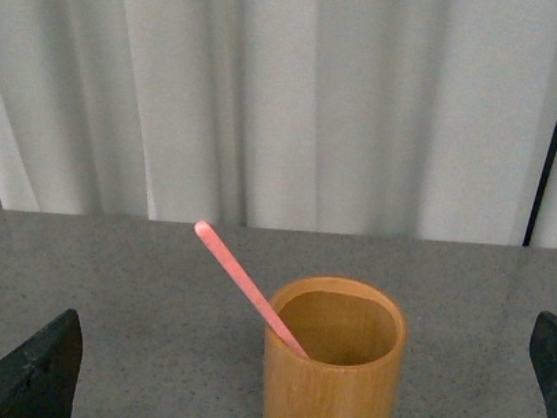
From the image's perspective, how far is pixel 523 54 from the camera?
1.665ft

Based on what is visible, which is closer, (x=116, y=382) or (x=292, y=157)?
(x=116, y=382)

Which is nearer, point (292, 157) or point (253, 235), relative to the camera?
point (292, 157)

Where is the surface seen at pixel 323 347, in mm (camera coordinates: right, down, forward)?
(30, 94, 374)

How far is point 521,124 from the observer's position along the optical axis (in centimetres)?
54.4

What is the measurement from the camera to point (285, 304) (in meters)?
0.34

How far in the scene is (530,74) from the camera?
0.52 meters

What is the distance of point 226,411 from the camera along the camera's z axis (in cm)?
41.7

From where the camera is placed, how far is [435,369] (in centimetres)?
46.0

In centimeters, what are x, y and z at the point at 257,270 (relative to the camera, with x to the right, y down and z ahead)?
(-2.2, 6.4, 57.2)

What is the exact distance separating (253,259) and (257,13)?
25.1 centimetres

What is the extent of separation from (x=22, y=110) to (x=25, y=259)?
0.16m

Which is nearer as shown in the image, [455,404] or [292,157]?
[455,404]

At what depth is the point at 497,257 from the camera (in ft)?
1.96

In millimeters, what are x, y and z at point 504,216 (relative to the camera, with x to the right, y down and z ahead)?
(244, 8, 605)

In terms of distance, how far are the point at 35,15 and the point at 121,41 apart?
8.9cm

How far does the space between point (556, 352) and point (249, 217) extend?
57.6cm

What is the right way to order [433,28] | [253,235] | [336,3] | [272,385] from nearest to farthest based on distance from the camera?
[272,385], [336,3], [433,28], [253,235]

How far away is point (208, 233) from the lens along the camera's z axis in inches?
9.99

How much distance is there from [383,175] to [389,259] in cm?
9.6

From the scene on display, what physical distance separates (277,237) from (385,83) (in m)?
0.20

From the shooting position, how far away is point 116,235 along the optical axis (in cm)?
62.3

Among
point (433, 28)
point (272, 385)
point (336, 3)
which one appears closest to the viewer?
point (272, 385)
